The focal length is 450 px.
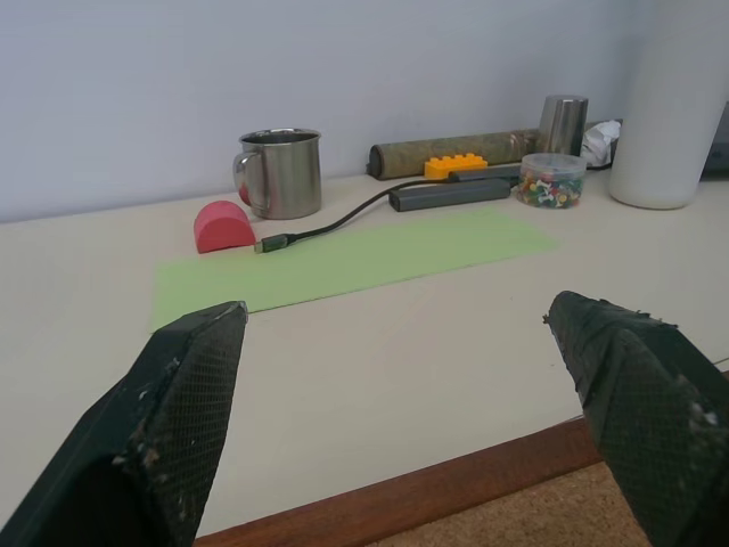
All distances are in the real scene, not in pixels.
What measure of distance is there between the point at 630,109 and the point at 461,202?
0.633ft

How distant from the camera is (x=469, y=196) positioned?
497 mm

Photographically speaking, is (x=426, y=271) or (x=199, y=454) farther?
(x=426, y=271)

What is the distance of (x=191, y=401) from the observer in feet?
0.227

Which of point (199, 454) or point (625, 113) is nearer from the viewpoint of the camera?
point (199, 454)

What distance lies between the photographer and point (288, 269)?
0.355 metres

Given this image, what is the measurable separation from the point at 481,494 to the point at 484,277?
0.203 meters

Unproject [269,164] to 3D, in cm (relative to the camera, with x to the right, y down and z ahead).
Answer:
(-8.9, -10.5, 42.1)

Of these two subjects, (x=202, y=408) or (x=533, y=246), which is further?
(x=533, y=246)

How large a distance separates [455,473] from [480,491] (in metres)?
0.011

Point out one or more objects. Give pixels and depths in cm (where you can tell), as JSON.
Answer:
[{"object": "long green sheet", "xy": [354, 261]}, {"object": "mug", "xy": [278, 172], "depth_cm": 42.6}]

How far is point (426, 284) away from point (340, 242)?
0.358ft

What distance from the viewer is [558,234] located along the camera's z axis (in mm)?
425

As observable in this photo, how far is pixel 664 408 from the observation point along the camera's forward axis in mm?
65

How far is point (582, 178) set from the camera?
469mm

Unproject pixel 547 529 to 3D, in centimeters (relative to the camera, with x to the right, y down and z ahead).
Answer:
(5.8, 8.1, 14.2)

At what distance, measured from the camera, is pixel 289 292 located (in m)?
0.321

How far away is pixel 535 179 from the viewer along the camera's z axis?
0.468 meters
